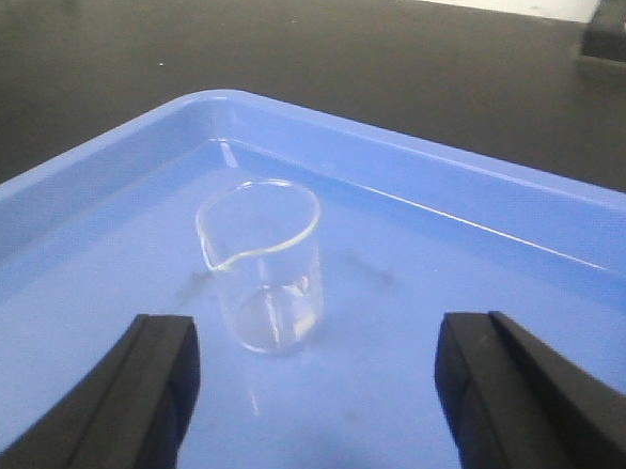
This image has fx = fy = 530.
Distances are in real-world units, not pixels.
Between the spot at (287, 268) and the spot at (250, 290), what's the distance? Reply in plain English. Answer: That's roughly 1.9 cm.
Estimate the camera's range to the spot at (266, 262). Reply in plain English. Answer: Roughly 21.4 cm.
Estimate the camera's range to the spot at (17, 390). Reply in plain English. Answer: I'd estimate 21.5 cm.
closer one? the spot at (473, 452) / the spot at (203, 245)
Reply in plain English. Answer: The spot at (473, 452) sits closer.
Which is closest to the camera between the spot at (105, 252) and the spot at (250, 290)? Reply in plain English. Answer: That would be the spot at (250, 290).
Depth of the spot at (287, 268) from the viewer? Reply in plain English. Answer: Somewhere near 22.0 cm.
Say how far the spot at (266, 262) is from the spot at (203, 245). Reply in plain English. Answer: 3.2 cm
